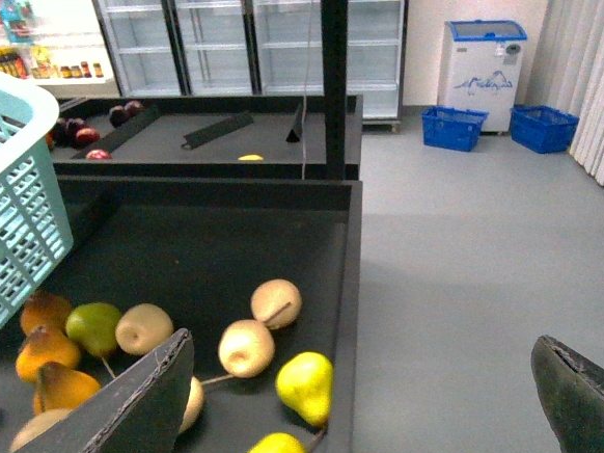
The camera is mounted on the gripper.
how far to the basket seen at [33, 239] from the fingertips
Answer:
443 mm
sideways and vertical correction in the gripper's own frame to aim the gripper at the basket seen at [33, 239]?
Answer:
left by 309 mm / down by 126 mm
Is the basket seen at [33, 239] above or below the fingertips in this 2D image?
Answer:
above
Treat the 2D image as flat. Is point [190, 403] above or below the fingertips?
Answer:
below
